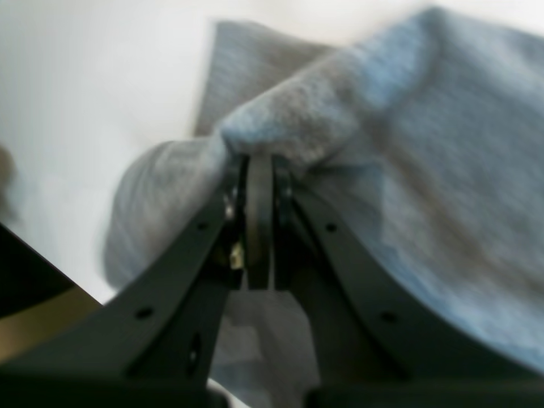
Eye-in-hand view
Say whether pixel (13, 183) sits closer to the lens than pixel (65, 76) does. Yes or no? no
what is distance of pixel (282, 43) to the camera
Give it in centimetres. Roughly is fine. roughly 16 cm
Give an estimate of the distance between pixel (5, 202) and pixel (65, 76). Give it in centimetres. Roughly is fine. roughly 18 cm
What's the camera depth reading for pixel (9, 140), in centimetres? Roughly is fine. roughly 29 cm
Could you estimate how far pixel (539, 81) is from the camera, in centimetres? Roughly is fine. roughly 11 cm
